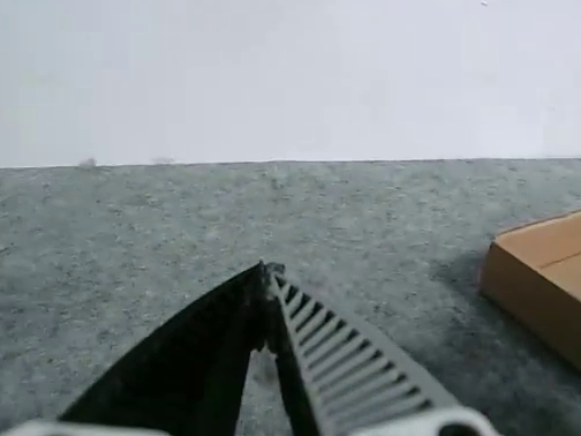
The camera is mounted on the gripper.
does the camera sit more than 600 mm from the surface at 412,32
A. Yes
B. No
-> B
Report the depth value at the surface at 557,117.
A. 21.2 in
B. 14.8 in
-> A
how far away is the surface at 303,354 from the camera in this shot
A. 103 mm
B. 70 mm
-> A
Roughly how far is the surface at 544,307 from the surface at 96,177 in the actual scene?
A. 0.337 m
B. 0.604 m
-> A
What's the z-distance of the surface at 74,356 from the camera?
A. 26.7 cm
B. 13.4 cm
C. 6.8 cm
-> A
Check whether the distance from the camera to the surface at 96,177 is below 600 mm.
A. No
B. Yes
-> B
